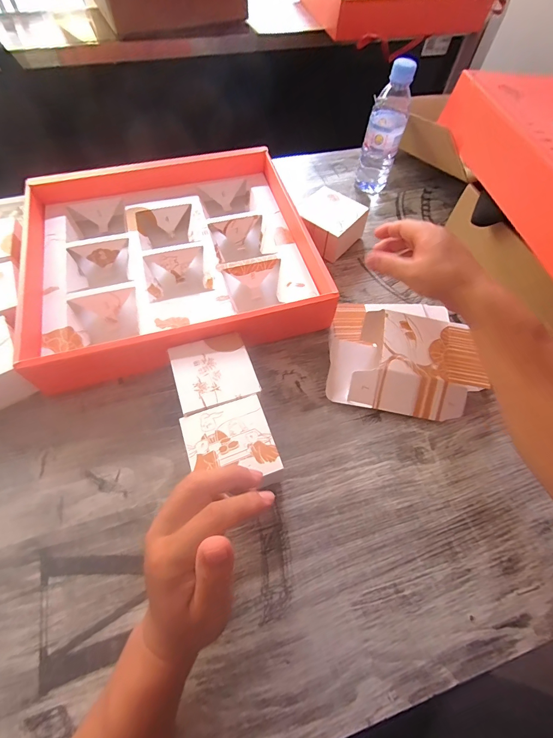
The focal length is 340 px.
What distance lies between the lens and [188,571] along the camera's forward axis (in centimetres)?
22.0

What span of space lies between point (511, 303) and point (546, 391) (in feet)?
0.268

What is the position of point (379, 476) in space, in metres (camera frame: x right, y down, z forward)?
(0.117, 0.122, 0.384)

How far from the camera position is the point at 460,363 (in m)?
0.419

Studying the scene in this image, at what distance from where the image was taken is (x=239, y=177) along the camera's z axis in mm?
578

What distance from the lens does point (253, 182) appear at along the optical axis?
0.581 m

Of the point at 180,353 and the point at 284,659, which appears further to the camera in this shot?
the point at 180,353

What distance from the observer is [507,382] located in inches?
12.69

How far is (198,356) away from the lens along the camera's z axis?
0.389m

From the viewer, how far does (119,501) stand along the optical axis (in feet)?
1.186

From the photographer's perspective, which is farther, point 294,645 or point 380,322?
point 380,322

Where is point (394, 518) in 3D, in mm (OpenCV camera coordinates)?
(126, 160, 364)

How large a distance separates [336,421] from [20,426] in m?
0.374

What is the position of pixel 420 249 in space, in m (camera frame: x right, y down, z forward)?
(0.157, -0.130, 0.370)

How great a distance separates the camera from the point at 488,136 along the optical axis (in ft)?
1.457

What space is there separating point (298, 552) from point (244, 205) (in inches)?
20.73

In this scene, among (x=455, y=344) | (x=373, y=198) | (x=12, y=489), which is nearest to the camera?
(x=12, y=489)

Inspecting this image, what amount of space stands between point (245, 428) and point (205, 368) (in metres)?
0.084

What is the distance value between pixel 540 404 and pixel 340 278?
1.023 ft

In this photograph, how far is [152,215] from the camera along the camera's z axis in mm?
528

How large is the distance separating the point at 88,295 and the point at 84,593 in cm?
33.8

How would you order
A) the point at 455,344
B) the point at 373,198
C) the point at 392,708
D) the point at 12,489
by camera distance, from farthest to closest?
the point at 373,198
the point at 455,344
the point at 12,489
the point at 392,708
